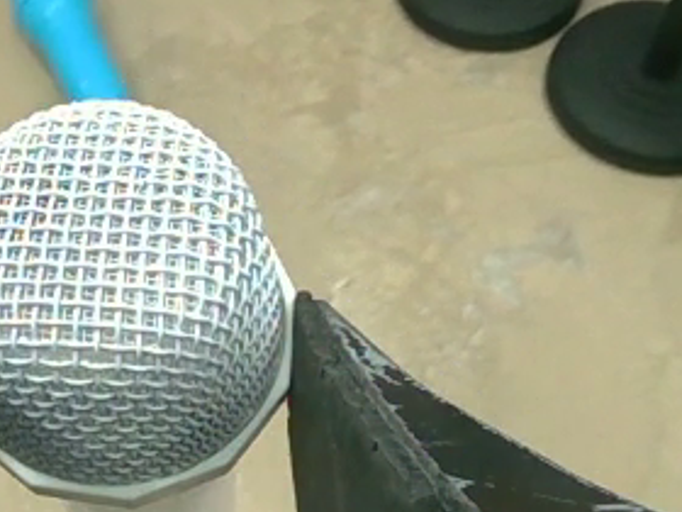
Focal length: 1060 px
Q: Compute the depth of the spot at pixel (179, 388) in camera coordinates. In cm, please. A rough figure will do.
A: 12 cm
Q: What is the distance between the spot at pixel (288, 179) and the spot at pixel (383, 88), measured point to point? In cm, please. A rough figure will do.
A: 8 cm
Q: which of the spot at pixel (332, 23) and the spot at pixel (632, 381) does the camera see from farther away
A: The spot at pixel (332, 23)
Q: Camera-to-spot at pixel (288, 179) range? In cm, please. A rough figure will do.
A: 59 cm
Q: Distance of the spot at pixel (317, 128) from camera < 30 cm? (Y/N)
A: N
